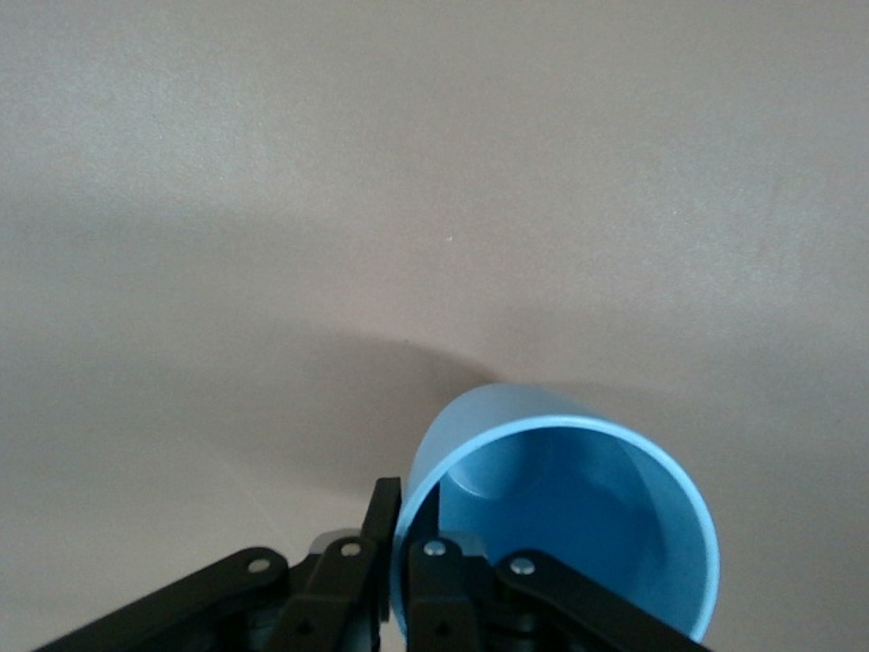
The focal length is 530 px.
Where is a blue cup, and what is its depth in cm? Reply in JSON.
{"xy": [557, 522], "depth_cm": 20.7}
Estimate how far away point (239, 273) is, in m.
0.23
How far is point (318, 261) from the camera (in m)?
0.23
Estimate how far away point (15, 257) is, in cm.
23.3
